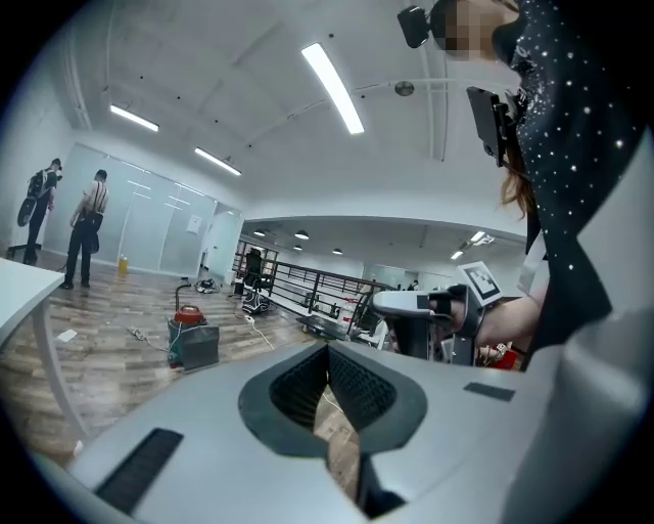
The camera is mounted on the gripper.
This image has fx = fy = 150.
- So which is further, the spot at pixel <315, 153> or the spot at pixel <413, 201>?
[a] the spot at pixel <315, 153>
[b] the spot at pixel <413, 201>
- a
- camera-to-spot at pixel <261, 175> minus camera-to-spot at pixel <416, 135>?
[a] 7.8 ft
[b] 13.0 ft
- a
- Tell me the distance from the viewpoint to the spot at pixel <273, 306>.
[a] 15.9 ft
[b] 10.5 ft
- b
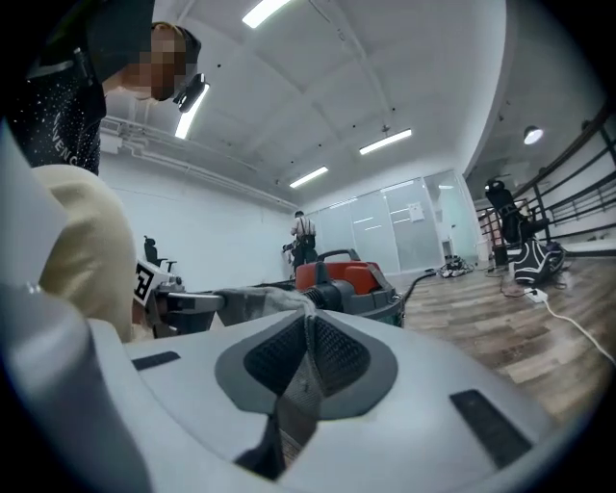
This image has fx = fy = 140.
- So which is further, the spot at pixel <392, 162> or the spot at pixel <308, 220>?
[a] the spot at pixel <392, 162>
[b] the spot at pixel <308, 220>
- a
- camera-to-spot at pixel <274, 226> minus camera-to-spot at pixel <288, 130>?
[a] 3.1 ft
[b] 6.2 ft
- b
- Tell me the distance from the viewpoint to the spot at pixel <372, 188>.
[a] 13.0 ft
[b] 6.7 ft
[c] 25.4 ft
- a
